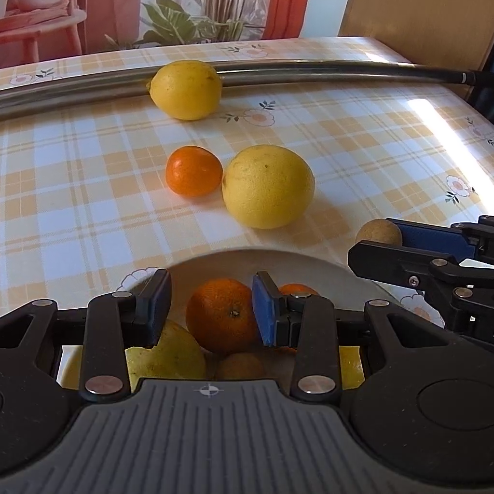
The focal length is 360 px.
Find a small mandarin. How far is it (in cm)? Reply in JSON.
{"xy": [194, 171], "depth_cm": 24.2}
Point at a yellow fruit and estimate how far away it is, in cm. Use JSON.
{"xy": [168, 353], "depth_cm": 13.6}
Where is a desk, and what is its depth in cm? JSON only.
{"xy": [24, 204], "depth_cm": 23.5}
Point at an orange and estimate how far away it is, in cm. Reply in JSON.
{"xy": [223, 313], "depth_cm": 15.6}
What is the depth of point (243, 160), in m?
0.219
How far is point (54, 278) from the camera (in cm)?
20.0
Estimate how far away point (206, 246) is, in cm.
23.1
